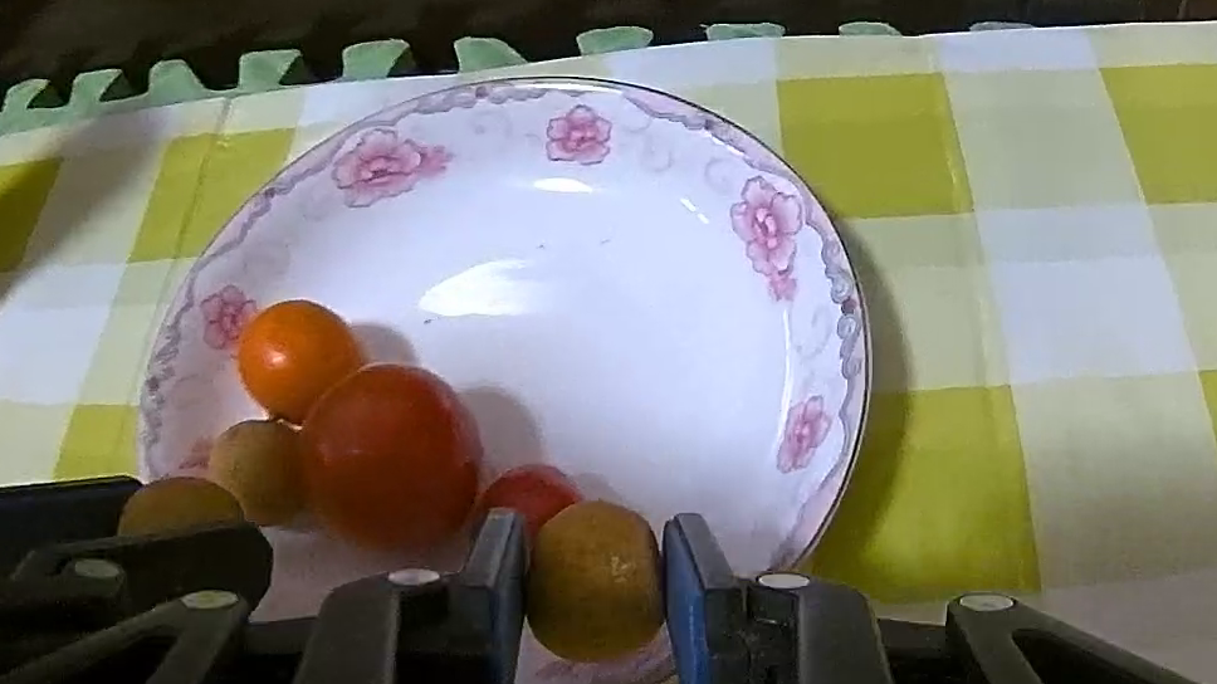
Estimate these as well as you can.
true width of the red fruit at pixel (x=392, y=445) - 4.1 centimetres.
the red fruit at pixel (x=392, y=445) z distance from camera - 20.1 centimetres.
